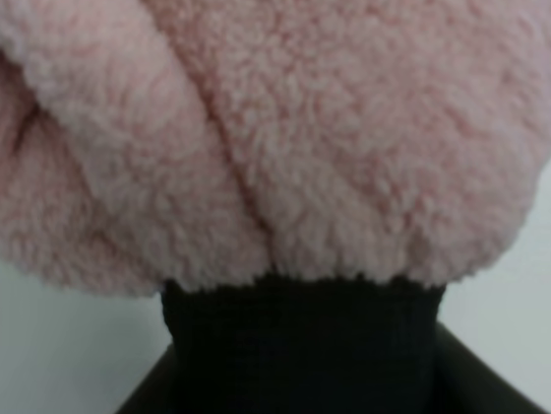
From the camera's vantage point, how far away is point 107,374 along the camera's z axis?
0.219 meters

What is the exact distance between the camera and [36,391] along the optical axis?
0.216 metres

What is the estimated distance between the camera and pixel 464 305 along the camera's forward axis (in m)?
0.245

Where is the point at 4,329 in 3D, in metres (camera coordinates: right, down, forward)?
(-0.094, 0.042, 0.212)

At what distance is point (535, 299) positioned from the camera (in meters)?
0.249

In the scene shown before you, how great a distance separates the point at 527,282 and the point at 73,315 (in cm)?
18.0

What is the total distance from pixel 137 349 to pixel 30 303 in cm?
4.0

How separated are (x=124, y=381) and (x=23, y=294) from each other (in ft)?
0.155

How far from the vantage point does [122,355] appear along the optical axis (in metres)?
0.219

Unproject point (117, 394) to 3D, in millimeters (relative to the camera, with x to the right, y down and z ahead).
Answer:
(-57, 68, 220)

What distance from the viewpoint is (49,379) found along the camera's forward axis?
0.216 m

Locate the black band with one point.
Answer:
(299, 363)

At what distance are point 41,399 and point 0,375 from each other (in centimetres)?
1.7

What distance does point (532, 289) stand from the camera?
0.248 meters

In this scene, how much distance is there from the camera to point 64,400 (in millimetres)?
218

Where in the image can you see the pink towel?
(299, 115)
